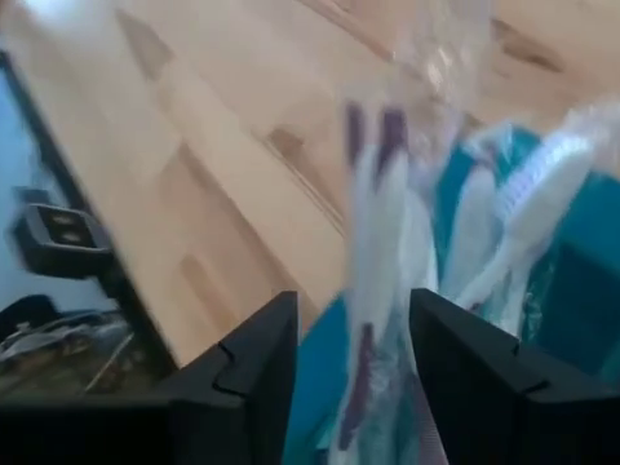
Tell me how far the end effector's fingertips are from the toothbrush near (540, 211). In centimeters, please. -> approximately 6.2 cm
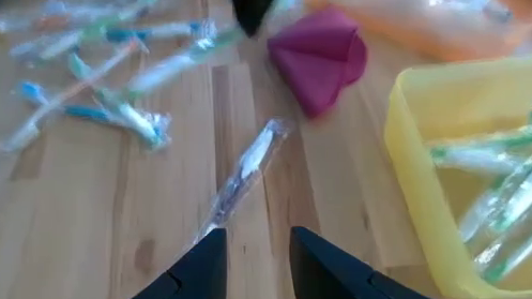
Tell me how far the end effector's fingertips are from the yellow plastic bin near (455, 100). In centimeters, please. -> approximately 29.6 cm
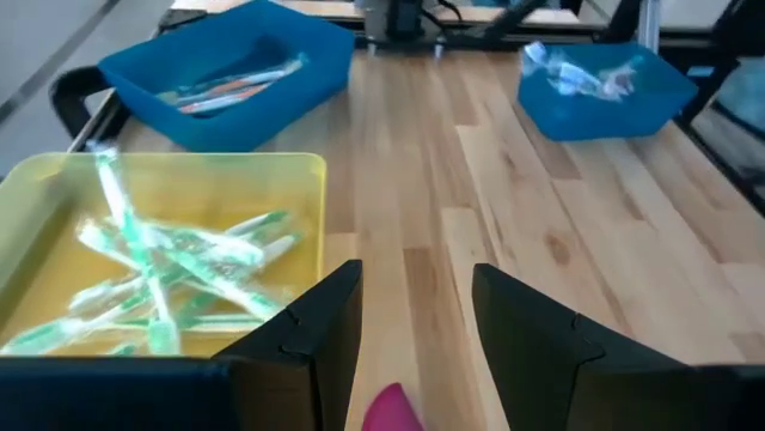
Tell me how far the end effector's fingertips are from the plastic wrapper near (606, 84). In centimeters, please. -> approximately 42.8 cm
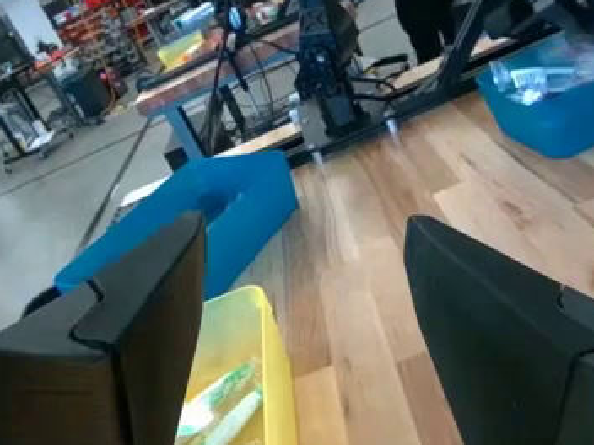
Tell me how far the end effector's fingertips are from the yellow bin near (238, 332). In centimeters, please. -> approximately 35.5 cm
